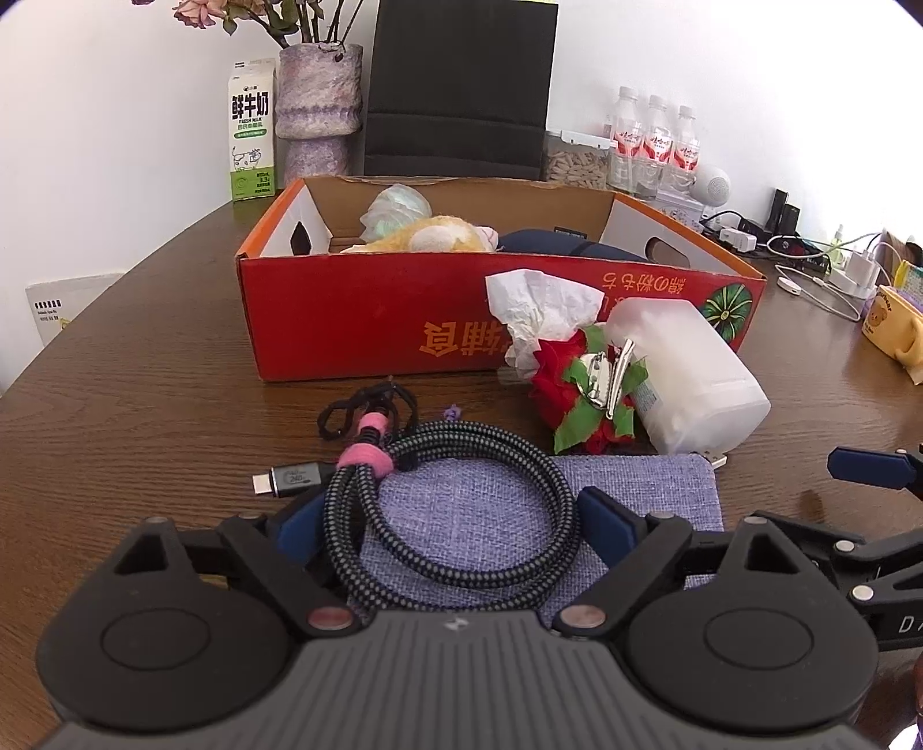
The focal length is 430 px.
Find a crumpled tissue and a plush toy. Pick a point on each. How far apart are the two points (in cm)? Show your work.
Crumpled tissue: pixel (536, 311), depth ≈ 19.6 cm
Plush toy: pixel (433, 233), depth ≈ 20.8 cm
Offset across the image ≈ 6.5 cm
Depth offset = 20.8 - 19.6 = 1.2 cm
Total distance = √(offset across the image² + depth offset²) = √(6.5² + 1.2²) = 6.6 cm
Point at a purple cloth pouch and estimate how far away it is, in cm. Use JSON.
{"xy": [645, 491], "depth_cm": 15.9}
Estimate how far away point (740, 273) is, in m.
0.263
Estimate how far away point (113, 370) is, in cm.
21.6
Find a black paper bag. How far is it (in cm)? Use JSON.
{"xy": [461, 86], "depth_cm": 49.4}
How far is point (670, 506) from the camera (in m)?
0.154
